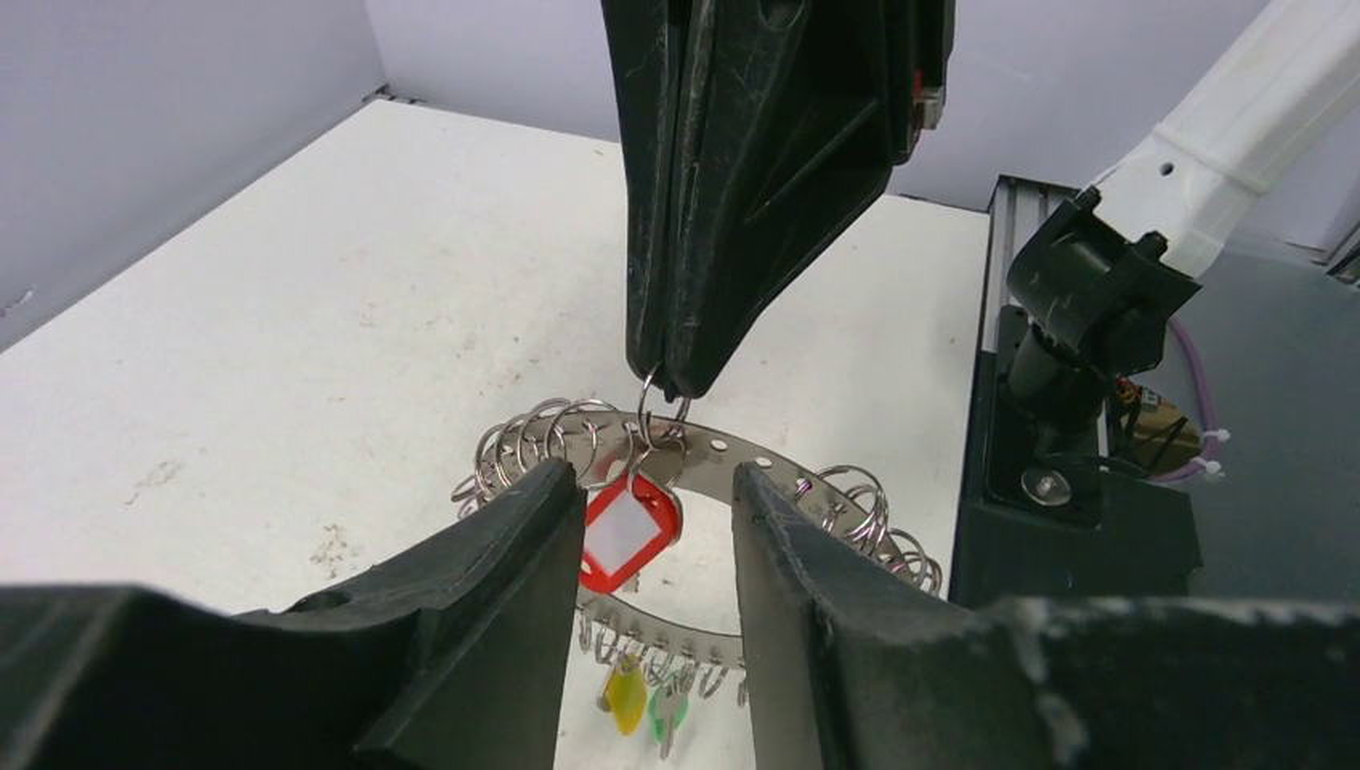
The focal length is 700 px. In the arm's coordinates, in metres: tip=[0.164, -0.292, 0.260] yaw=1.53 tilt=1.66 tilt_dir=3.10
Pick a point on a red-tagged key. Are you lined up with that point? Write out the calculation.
Red-tagged key: pixel (631, 520)
Spot straight below the gripper: (652, 547)
Gap right in the picture ≈ -0.005 m
Gap up in the picture ≈ 0.005 m
Picture right, in the arm's axes = (cos(yaw), sin(yaw)) = (cos(1.53), sin(1.53)) = (0.041, 0.999)
Picture up, in the arm's axes = (-sin(yaw), cos(yaw)) = (-0.999, 0.041)
Move = gap right × picture right + gap up × picture up = -0.005 × (0.041, 0.999) + 0.005 × (-0.999, 0.041) = (-0.005, -0.005) m
New position = tip + move = (0.164, -0.292) + (-0.005, -0.005) = (0.159, -0.297) m
Distance to move = √((-0.005)² + (-0.005)²) = 0.007 m
Lined up (within 0.02 m)? 0.007 < 0.02, so yes
